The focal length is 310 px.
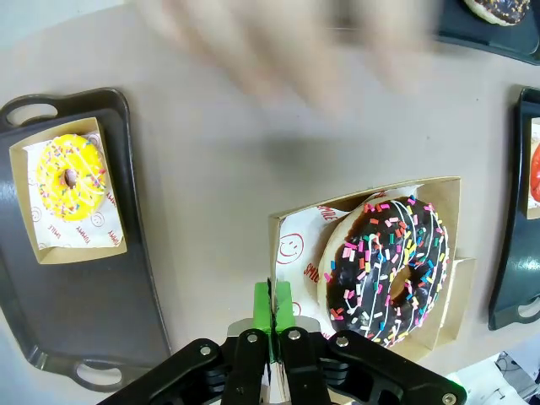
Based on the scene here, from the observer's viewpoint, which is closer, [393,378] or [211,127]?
[393,378]

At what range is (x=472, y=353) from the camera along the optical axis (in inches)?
16.65

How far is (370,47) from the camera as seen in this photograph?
29.4 cm

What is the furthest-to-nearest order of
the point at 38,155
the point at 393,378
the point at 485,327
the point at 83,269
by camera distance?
1. the point at 485,327
2. the point at 83,269
3. the point at 38,155
4. the point at 393,378

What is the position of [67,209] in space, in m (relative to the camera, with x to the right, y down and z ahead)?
(-0.212, 0.003, 0.273)

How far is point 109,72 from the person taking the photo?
11.08 inches

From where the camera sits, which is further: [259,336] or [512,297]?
[512,297]

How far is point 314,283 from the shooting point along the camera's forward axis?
0.16m

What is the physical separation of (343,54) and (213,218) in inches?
9.03

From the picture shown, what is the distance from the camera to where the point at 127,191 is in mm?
313

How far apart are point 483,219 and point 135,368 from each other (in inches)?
21.30

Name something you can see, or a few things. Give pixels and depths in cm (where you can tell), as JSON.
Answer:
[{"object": "chocolate donut", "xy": [389, 270], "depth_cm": 15.1}, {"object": "brown box", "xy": [450, 252]}]

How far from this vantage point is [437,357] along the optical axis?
413mm

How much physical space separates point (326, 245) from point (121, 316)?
0.32 metres

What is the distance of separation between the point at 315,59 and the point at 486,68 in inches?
9.54

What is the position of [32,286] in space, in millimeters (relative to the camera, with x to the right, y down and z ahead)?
(-341, 114, 334)

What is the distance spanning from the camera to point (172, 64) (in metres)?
0.29

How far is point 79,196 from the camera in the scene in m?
0.27
